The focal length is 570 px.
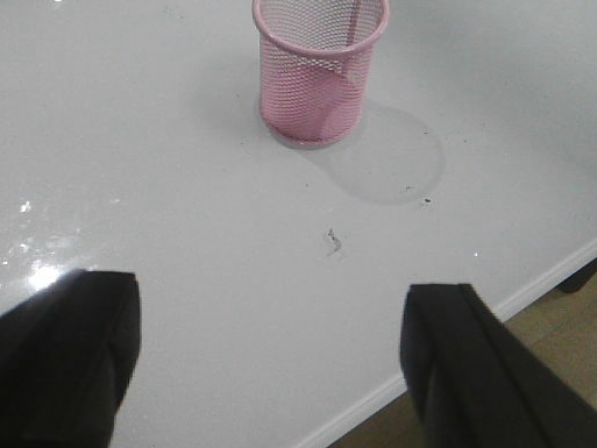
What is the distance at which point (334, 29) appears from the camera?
412mm

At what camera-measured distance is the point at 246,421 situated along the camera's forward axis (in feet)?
1.086

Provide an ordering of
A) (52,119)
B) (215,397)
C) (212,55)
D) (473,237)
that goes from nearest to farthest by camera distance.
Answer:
(215,397)
(473,237)
(52,119)
(212,55)

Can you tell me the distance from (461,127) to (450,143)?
2.0 cm

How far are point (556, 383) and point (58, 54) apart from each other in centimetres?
48.0

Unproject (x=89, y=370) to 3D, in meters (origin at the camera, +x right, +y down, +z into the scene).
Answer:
(-0.030, 0.021, 0.083)

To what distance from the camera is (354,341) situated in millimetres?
357

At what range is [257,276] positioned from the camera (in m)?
0.375

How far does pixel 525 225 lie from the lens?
1.321 feet

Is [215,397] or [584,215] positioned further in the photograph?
[584,215]

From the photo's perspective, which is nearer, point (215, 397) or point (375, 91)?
point (215, 397)

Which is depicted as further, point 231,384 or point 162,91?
point 162,91

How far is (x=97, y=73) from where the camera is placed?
45.7 centimetres

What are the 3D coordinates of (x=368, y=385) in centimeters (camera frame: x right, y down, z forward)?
(4.1, 9.4, 34.4)

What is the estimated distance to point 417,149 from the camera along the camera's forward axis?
1.416ft

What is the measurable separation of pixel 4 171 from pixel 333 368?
0.270 m

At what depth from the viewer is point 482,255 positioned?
39.0cm

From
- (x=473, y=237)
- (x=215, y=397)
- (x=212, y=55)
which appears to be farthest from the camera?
(x=212, y=55)

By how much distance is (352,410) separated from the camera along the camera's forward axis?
337mm

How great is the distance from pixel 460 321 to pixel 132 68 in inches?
16.69

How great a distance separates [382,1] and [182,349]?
253 millimetres

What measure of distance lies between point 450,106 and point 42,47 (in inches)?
13.48

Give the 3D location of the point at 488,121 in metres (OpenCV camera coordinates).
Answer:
(0.148, -0.080, 0.448)
